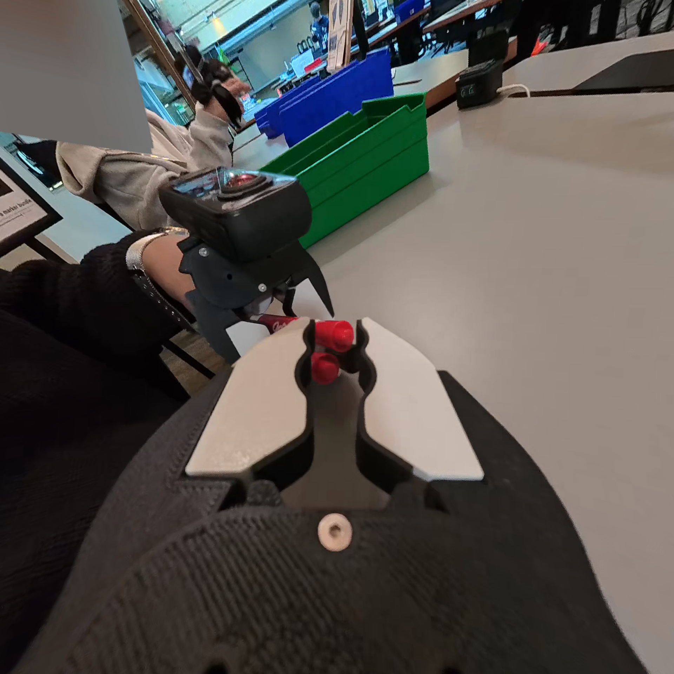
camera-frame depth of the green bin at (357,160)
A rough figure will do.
~41 cm
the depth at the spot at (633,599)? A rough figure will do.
~12 cm
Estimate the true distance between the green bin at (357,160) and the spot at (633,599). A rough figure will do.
~47 cm
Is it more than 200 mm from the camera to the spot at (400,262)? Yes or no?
yes
